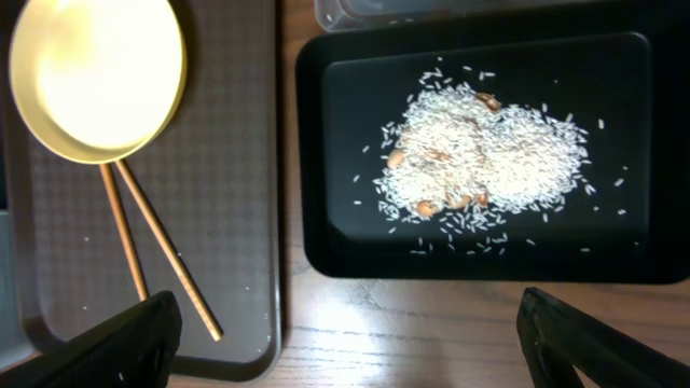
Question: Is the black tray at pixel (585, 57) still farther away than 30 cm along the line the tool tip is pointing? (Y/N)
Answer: N.

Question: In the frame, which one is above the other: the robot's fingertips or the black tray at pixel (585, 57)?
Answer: The black tray at pixel (585, 57).

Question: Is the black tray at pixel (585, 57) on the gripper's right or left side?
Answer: Right.

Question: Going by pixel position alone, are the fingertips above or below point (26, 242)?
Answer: Below.

